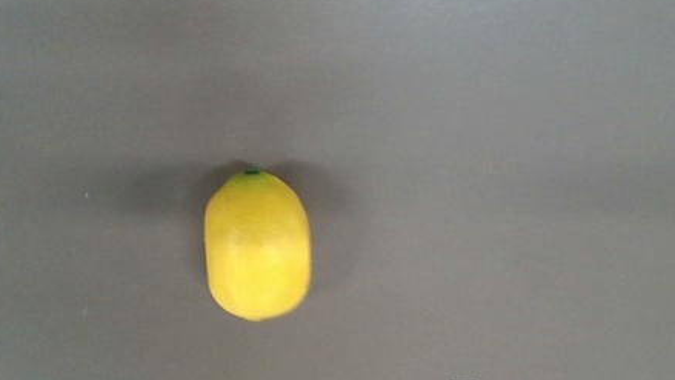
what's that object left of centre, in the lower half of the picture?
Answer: a lemon
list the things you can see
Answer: a lemon, a grey surface
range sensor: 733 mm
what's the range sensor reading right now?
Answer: 733 mm
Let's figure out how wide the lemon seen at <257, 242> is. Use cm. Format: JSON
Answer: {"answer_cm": 5.8}
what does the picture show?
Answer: a yellow lemon with a small green tip sits on a plain grey surface.
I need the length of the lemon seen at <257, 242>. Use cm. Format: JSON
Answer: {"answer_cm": 8.6}
